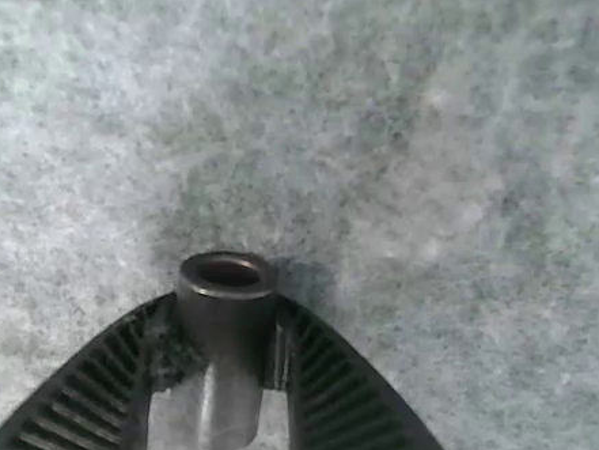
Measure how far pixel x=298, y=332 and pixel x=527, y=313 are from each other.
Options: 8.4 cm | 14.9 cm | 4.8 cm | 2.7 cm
4.8 cm

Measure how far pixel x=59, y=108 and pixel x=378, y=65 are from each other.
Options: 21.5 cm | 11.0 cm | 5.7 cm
5.7 cm

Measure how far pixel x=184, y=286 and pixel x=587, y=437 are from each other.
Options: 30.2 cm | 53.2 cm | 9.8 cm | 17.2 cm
9.8 cm

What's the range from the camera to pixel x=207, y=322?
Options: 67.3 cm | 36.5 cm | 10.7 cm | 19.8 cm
10.7 cm

